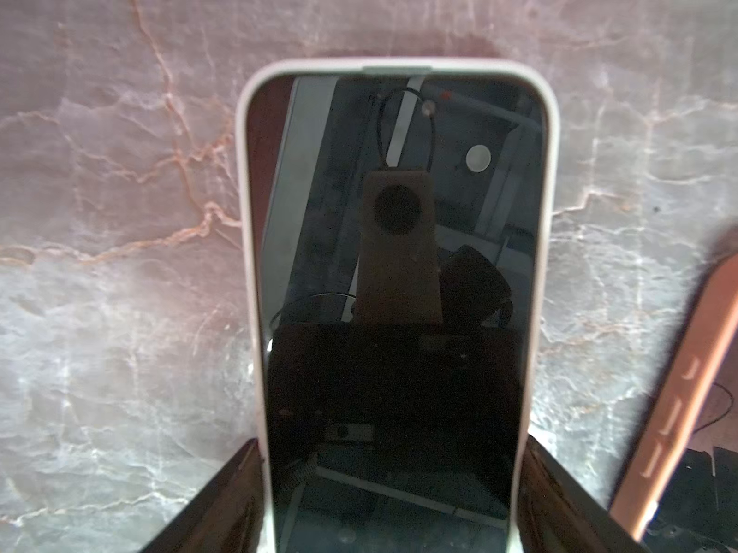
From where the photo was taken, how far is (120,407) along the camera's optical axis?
0.340 ft

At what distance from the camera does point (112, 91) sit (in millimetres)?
87

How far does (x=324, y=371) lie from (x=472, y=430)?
44 mm

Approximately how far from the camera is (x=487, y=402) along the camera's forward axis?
84mm

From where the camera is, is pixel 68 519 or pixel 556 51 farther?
pixel 68 519

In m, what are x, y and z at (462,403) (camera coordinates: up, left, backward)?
(-0.033, -0.026, -0.084)

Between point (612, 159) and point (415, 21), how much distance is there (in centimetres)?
6.3

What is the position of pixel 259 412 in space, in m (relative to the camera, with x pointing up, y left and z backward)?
(-0.036, 0.030, -0.090)

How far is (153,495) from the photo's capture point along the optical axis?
4.28 inches

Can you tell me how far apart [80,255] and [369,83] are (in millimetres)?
94

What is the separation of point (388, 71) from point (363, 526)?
0.385 feet

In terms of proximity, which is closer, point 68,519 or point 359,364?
point 359,364

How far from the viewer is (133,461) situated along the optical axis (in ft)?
0.351

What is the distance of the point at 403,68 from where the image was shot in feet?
0.248

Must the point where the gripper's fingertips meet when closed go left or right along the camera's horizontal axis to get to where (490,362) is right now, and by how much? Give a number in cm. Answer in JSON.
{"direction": "right", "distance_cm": 2.7}

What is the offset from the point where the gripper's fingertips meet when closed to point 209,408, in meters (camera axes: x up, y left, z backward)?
(0.011, 0.056, -0.006)

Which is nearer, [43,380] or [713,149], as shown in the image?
[713,149]

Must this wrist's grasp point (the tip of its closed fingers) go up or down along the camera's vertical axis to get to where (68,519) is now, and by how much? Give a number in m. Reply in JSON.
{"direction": "down", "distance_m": 0.027}

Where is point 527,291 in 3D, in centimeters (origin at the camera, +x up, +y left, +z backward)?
(-0.4, -4.4, -8.3)

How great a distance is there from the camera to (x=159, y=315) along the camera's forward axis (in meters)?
0.097

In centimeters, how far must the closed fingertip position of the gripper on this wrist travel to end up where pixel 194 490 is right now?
6.7

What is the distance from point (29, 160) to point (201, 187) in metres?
0.048

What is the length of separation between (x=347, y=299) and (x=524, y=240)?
5.0 cm

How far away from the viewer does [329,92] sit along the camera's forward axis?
0.257 feet

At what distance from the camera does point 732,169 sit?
0.256ft
